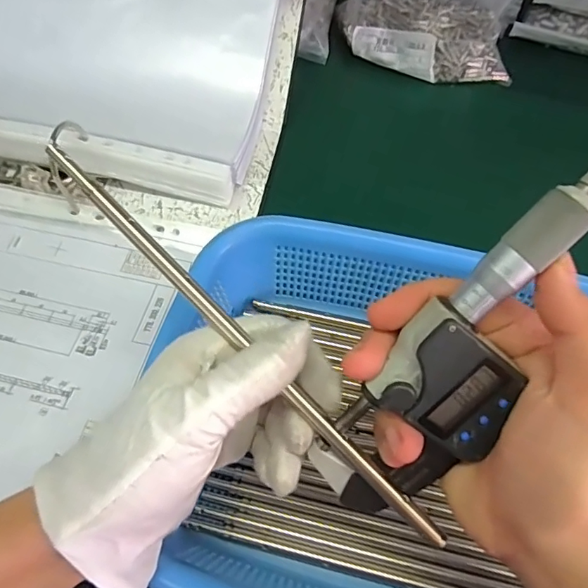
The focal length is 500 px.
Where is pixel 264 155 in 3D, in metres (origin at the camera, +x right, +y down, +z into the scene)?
(-0.025, -0.118, 0.427)

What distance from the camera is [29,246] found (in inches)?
14.90

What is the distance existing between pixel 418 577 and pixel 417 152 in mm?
410

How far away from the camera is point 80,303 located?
35.7cm

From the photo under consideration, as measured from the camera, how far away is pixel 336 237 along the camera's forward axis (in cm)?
31.2

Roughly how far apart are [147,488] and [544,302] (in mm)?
153

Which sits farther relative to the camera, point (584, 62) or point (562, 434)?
point (584, 62)

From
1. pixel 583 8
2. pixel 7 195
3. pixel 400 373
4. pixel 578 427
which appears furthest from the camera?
pixel 583 8

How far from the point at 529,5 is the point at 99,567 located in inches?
21.74

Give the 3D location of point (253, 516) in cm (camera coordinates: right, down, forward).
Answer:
(-2.3, 12.7, 28.5)

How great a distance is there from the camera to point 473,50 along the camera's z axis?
0.46 m

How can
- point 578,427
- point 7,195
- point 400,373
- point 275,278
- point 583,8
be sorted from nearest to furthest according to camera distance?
point 578,427
point 400,373
point 275,278
point 7,195
point 583,8

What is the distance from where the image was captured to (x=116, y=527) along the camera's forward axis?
0.592 feet

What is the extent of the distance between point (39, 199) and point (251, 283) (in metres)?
0.20

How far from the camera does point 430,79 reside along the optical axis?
467 millimetres

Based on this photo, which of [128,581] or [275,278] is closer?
[128,581]

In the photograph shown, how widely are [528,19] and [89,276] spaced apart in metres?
0.46

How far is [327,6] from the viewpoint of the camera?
49.0 cm

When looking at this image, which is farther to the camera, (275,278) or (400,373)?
(275,278)

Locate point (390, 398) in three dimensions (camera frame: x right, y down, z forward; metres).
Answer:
(0.035, 0.038, 0.183)

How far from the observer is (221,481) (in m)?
0.29

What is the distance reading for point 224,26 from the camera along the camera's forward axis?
1.393ft

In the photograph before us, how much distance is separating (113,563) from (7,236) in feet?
0.93
